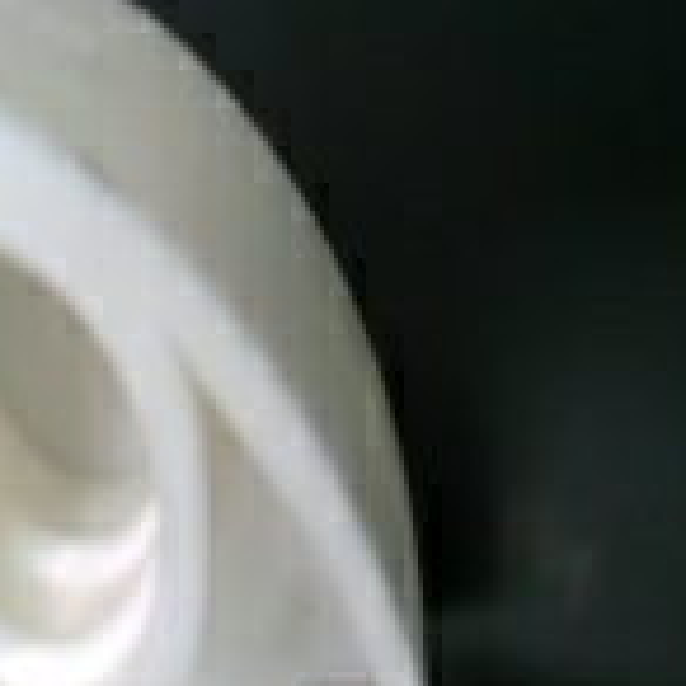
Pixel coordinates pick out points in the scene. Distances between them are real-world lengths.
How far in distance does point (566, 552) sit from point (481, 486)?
1.2 centimetres

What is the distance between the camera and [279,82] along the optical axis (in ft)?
0.268

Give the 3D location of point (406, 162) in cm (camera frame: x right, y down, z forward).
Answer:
(0.7, -1.2, 8.4)

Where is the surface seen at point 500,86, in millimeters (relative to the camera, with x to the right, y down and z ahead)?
(17, -16, 82)

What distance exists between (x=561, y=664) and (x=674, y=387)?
0.025 metres

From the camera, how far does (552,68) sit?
0.268 ft

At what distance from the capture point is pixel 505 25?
81 millimetres

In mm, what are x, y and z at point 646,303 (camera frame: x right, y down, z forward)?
(36, -3, 87)

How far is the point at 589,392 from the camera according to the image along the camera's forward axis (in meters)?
0.089

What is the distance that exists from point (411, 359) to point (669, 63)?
1.35 inches

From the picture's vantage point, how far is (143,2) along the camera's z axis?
79 mm

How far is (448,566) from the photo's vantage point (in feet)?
0.309

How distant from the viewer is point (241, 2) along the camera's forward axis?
8.0cm

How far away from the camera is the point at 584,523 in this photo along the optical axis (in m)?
0.093

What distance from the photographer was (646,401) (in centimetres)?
9.0

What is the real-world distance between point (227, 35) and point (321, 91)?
0.035 ft

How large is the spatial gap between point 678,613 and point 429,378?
0.039 m
